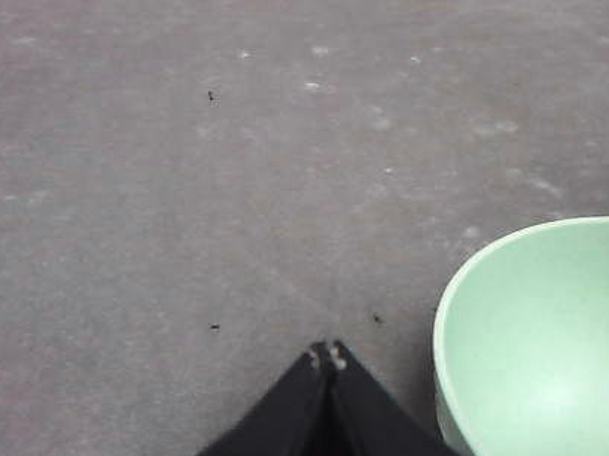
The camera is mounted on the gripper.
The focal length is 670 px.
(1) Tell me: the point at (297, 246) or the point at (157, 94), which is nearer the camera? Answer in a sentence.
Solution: Of the point at (297, 246) and the point at (157, 94), the lower depth value goes to the point at (297, 246).
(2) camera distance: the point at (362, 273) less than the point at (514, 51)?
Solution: Yep
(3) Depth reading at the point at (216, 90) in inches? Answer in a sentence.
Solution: From the viewpoint of this photo, the point at (216, 90) is 20.2in away.
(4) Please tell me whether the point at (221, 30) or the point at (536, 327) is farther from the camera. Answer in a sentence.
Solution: For the point at (221, 30) versus the point at (536, 327), the deeper object is the point at (221, 30).
